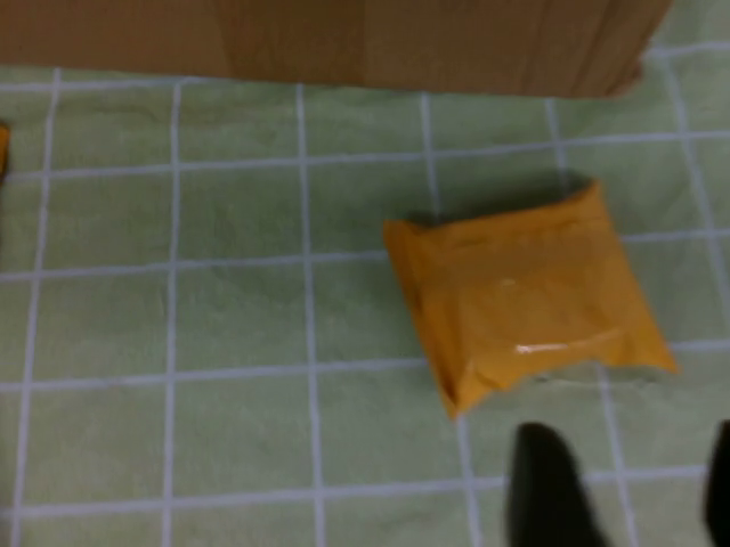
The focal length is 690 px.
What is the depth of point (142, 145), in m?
0.264
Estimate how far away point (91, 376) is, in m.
0.233
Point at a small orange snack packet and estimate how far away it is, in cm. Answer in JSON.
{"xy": [527, 294], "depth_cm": 21.6}
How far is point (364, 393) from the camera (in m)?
0.231
